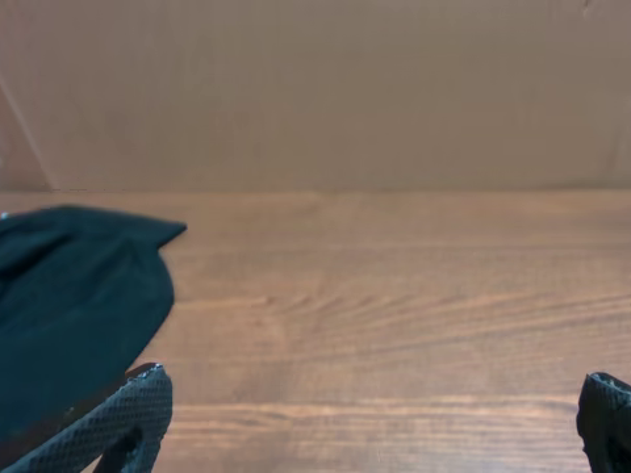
how much left or right till im lined up with the black fabric @ (66,287)
(Unit: m)
Answer: left by 0.281 m
How far ahead of your fingertips is the black fabric @ (66,287), counting only the way the gripper faces, in m?
Answer: 0.250 m
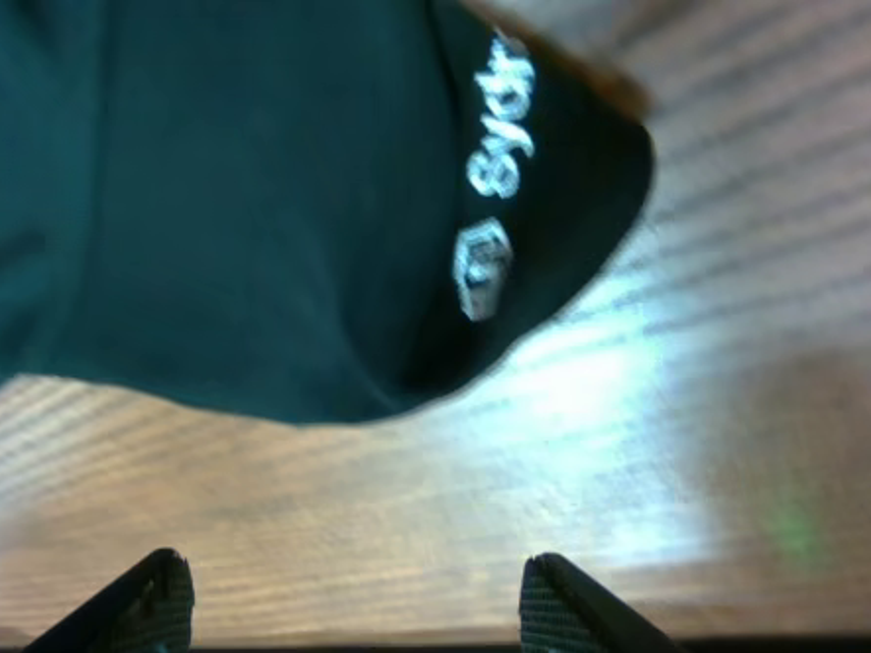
how much left or right till im lined up with the black fabric @ (126,193)
(Unit: m)
Answer: left by 0.058 m
How far ahead of your fingertips is the black fabric @ (126,193), counting only the way the gripper faces, in m?
Answer: 0.090 m
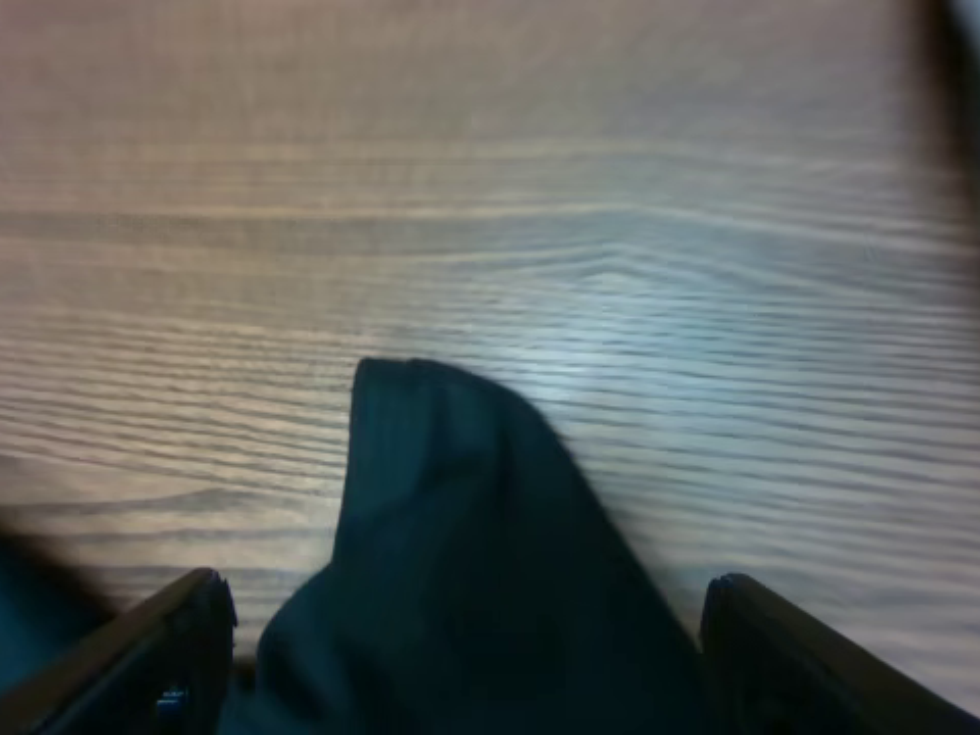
how much left or right till im lined up with the black fabric @ (482,621)
(Unit: m)
Answer: right by 0.005 m
How far ahead of your fingertips is the black fabric @ (482,621), counting only the way the gripper faces, in m?
Answer: 0.074 m
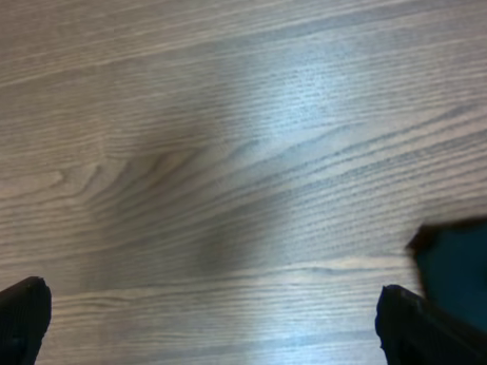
how much left or right till im lined up with the black fabric @ (485,257)
(Unit: m)
Answer: right by 0.240 m
How far ahead of your fingertips is the black fabric @ (485,257), counting only the way the gripper faces, in m?
Answer: 0.169 m
